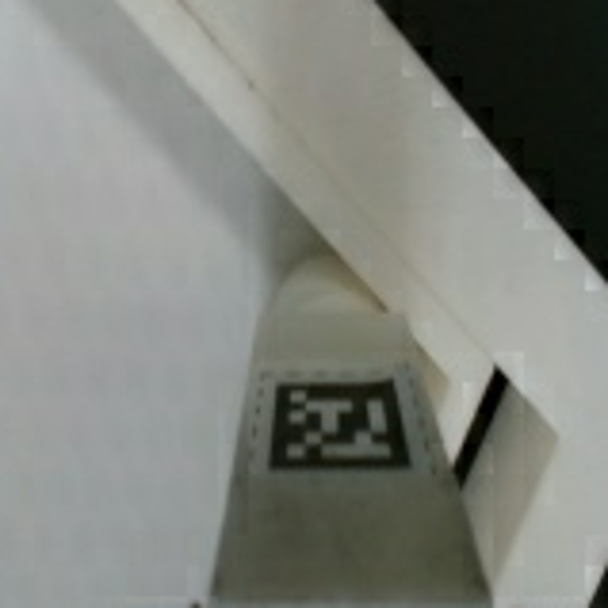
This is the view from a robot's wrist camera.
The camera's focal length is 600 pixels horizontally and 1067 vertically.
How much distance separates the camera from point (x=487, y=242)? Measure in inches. 4.9 inches
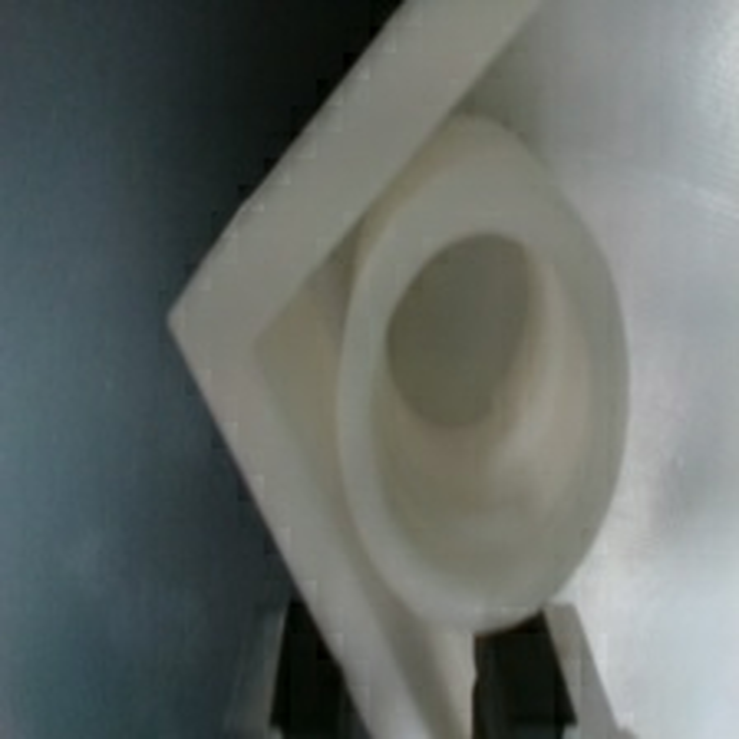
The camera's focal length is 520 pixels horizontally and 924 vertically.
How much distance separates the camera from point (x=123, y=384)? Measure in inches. 3.8 inches
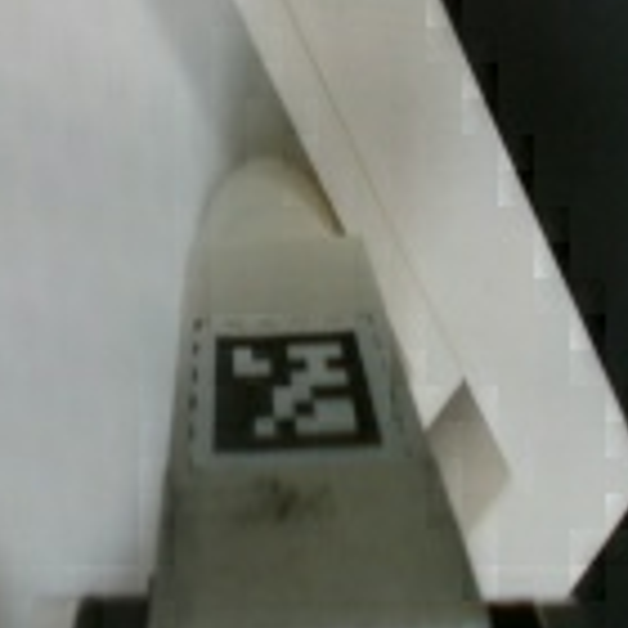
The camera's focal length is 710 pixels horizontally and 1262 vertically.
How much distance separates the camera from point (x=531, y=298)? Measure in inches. 5.3 inches
